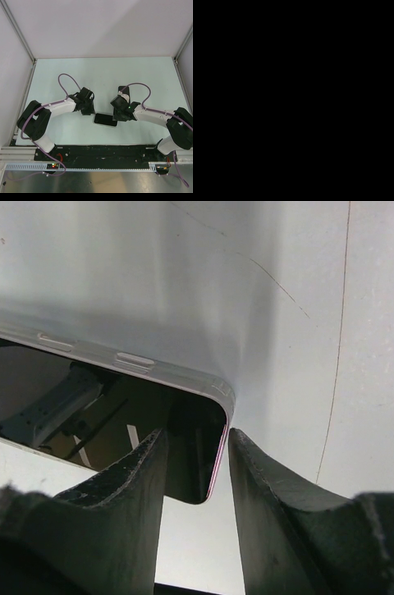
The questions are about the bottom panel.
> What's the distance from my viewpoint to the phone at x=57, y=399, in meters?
Its depth is about 0.177 meters.
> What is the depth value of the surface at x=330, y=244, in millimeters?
Roughly 129 millimeters from the viewpoint.
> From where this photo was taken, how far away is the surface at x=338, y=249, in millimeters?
Maybe 129 millimeters.
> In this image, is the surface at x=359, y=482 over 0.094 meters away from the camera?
yes
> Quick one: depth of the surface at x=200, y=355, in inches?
6.4 inches or so.
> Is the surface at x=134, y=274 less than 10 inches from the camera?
yes
